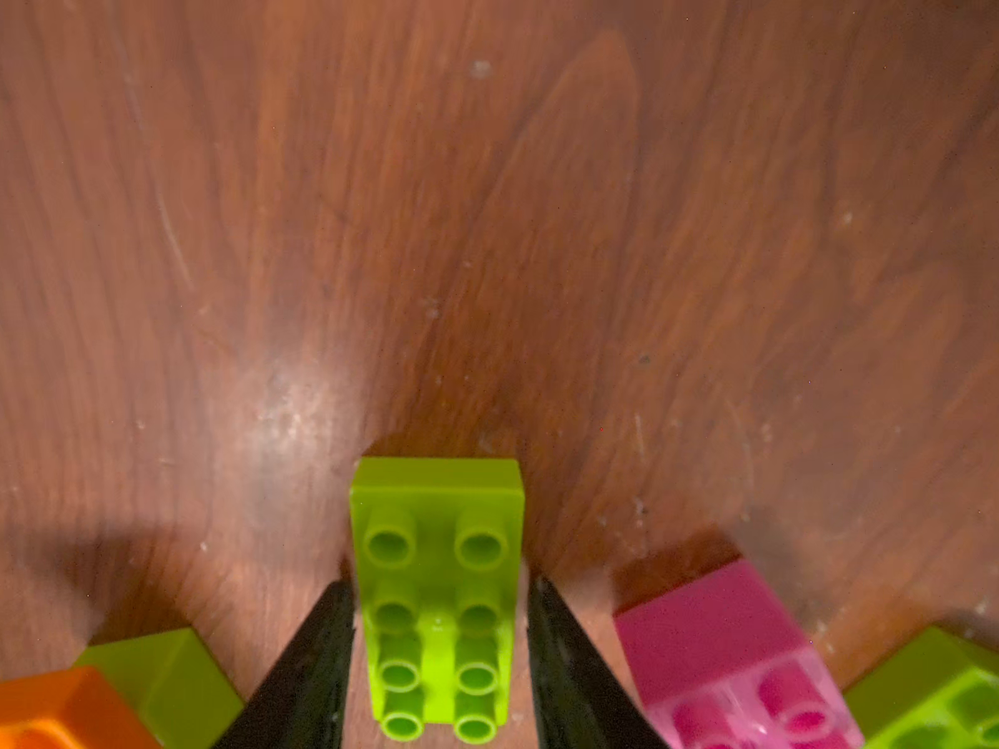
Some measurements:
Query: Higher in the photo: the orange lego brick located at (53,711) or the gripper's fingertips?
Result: the gripper's fingertips
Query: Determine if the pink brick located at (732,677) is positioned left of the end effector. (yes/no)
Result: no
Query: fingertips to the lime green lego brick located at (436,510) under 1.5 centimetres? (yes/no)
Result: no
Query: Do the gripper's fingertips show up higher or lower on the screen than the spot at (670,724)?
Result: higher
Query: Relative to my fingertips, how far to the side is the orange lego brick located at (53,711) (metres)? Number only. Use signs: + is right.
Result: -0.070
